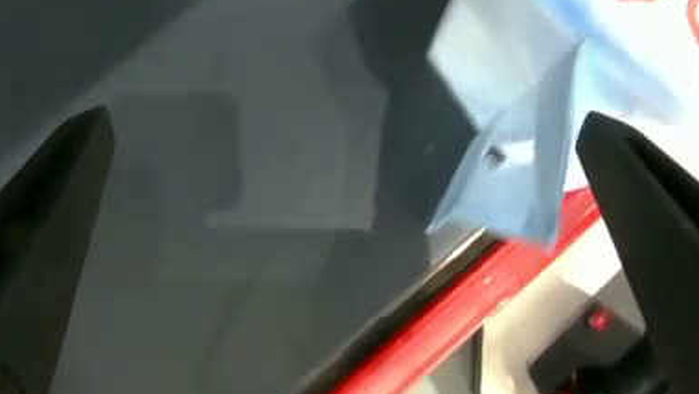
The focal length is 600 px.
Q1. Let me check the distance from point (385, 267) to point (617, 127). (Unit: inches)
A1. 4 inches

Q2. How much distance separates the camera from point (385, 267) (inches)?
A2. 8 inches

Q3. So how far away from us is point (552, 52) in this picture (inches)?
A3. 5 inches

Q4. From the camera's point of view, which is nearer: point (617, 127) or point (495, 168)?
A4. Point (617, 127)

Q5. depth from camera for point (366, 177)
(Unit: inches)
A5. 9 inches

